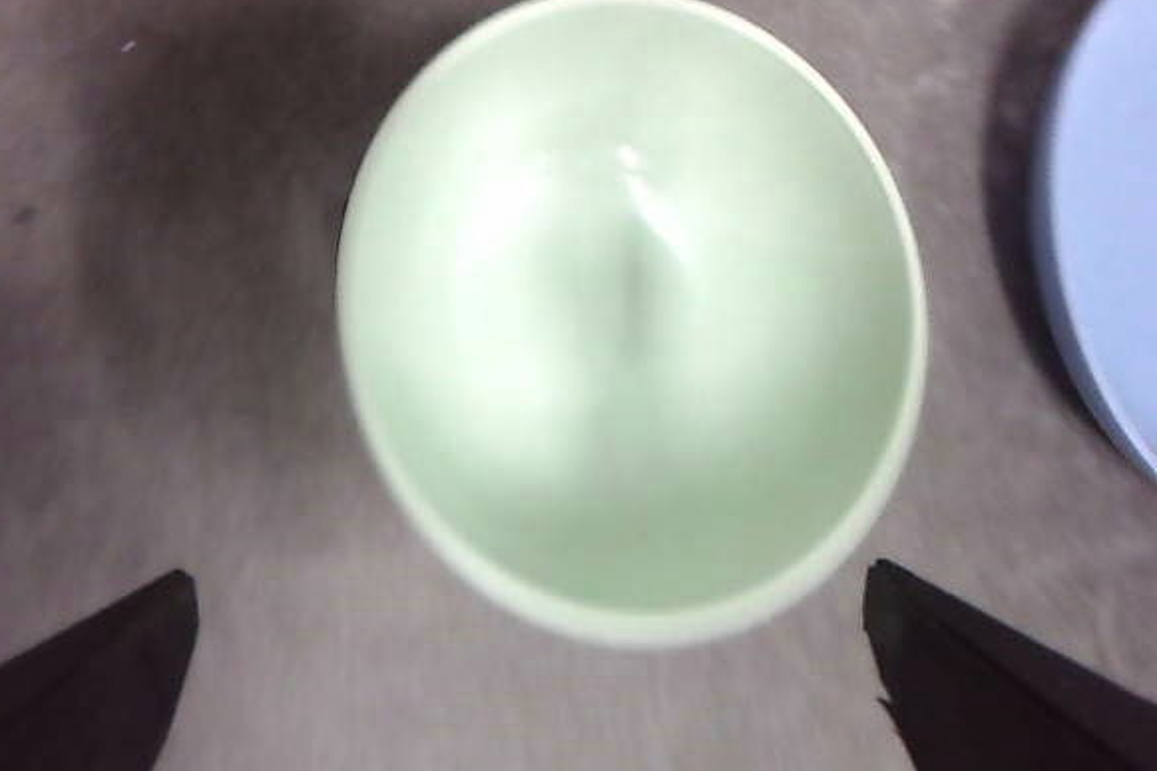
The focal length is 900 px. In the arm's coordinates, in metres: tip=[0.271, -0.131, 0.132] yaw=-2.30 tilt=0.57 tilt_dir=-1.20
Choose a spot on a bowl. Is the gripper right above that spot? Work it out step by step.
Bowl: at (630, 313)
Where the gripper would land: (457, 564)
Offset right in the picture ≈ 0.060 m
Offset up in the picture ≈ 0.064 m
Picture right, in the arm's axes = (cos(yaw), sin(yaw)) = (cos(-2.30), sin(-2.30)) = (-0.666, -0.746)
Picture up, in the arm's axes = (-sin(yaw), cos(yaw)) = (0.746, -0.666)
Move = offset right × picture right + offset up × picture up = 0.060 × (-0.666, -0.746) + 0.064 × (0.746, -0.666) = (0.008, -0.087) m
Goal = tip + move = (0.271, -0.131) + (0.008, -0.087) = (0.279, -0.218) m
Distance to move = √(0.008² + (-0.087)²) = 0.087 m
Lined up (within 0.02 m)? 0.087 ≥ 0.02, so no
